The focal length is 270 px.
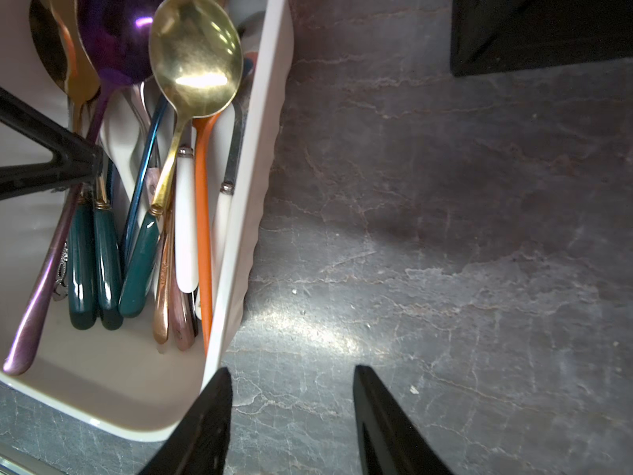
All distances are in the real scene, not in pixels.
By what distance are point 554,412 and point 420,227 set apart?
128 millimetres

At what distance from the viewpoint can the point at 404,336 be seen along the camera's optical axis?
0.568 feet

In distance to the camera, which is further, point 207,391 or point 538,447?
point 538,447

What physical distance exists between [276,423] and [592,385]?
0.193m

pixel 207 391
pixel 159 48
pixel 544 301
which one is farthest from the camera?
pixel 544 301

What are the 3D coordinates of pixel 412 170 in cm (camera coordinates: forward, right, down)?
(15.7, 5.4, -3.6)

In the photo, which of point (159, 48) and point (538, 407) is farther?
point (538, 407)

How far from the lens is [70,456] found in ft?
0.747

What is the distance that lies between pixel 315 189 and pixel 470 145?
87mm

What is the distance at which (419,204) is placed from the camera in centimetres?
16.0

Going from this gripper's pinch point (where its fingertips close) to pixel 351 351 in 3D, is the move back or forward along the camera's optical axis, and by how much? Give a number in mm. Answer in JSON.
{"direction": "forward", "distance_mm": 83}

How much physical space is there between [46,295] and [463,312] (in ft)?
0.800

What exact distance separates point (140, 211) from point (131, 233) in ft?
0.052

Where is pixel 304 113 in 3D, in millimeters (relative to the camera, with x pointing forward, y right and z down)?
(158, -8, -69)

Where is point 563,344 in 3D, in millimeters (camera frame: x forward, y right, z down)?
(164, 138, 56)

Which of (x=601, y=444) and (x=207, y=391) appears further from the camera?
(x=601, y=444)

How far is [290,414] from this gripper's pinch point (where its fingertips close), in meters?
0.119

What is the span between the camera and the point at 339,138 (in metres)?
0.158

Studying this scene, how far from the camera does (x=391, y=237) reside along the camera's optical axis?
0.539 feet

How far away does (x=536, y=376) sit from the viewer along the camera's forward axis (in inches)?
6.62

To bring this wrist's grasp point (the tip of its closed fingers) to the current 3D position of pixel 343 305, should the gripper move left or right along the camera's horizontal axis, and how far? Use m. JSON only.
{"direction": "right", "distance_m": 0.025}

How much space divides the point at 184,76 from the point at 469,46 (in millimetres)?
141

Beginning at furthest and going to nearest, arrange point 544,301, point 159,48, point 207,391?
point 544,301 > point 159,48 > point 207,391

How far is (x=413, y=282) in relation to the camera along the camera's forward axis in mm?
167

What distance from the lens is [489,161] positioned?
0.500 feet

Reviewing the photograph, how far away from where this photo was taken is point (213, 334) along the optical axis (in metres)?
0.112

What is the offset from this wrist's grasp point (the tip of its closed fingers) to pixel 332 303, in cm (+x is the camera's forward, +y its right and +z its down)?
(8.0, 1.8, -1.0)
